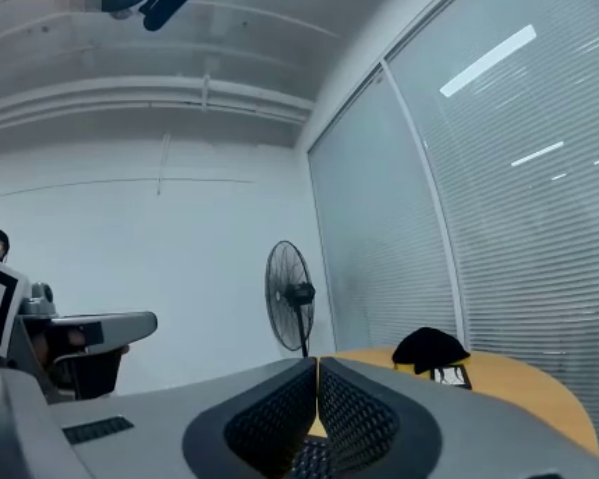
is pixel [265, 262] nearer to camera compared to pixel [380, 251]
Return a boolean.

false

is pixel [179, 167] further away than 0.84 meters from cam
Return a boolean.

true

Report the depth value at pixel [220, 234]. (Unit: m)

1.67 meters

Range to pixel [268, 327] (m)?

1.59 meters

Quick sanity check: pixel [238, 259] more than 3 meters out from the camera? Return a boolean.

false

